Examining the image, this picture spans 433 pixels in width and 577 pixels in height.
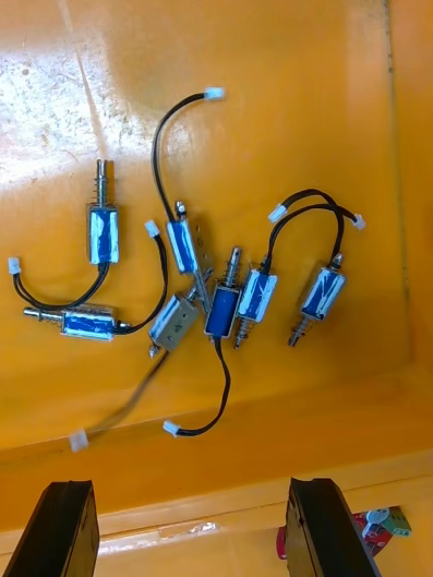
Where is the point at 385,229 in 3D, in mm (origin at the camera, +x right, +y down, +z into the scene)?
(94, -33, 244)

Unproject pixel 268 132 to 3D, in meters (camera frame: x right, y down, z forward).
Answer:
(0.027, -0.081, 0.224)

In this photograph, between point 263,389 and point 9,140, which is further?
point 263,389

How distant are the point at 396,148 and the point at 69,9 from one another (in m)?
0.178

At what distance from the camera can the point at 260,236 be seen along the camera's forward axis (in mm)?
240

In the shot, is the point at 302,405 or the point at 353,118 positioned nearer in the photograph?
the point at 353,118

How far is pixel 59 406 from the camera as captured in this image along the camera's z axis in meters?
0.267

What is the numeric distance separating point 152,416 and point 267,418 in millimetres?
73

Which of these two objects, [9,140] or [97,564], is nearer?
[9,140]

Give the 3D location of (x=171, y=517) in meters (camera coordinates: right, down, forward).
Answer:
(-0.023, 0.119, 0.219)

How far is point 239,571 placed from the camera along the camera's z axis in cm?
31.7

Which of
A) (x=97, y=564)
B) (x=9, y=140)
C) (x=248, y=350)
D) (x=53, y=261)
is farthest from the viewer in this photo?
(x=97, y=564)

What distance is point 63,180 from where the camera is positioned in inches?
8.80

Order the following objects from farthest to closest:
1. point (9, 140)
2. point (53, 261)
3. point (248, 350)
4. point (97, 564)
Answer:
point (97, 564) > point (248, 350) > point (53, 261) > point (9, 140)

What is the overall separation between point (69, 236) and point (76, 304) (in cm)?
4.0

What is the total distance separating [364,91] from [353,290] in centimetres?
10.7

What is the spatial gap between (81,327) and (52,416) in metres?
0.072

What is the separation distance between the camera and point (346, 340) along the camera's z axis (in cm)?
26.4

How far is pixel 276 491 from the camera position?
21.7 centimetres

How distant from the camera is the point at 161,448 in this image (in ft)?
0.827

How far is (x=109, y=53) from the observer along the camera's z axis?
0.207m

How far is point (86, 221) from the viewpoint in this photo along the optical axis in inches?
9.10

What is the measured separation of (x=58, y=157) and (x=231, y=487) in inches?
7.55
